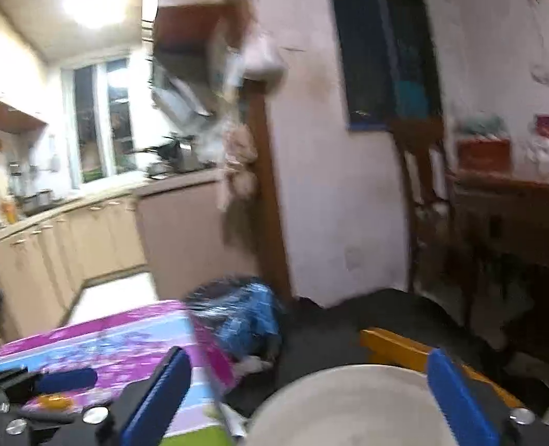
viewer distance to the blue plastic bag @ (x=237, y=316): 41.6 in
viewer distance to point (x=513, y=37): 46.0 in
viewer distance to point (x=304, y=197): 50.2 in
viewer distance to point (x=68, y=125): 105.8 in
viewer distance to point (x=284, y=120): 47.1 in
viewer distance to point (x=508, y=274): 48.9 in
